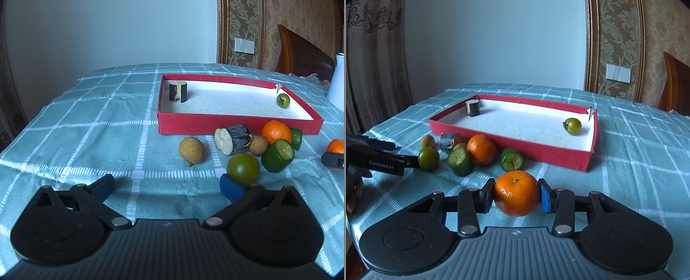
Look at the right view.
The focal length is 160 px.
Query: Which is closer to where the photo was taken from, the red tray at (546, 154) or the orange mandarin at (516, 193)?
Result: The orange mandarin.
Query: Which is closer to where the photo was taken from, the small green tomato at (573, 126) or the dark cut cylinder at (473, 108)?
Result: The small green tomato.
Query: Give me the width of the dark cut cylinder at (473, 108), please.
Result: 3.2 cm.
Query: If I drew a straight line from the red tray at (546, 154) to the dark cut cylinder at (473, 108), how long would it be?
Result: 22.9 cm.
